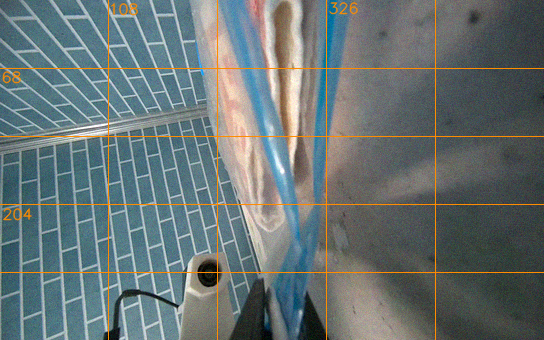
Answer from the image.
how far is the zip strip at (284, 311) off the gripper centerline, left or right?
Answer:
3 millimetres right
